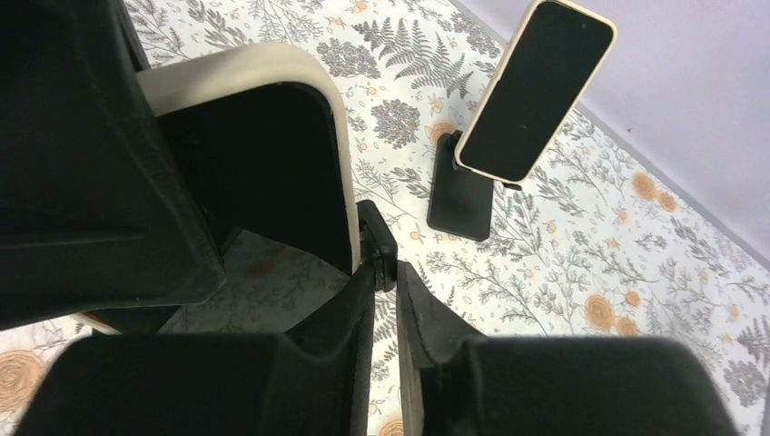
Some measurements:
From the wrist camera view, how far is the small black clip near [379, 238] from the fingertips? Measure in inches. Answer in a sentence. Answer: Distance from the claw tips to the small black clip near [379, 238] is estimated at 0.9 inches.
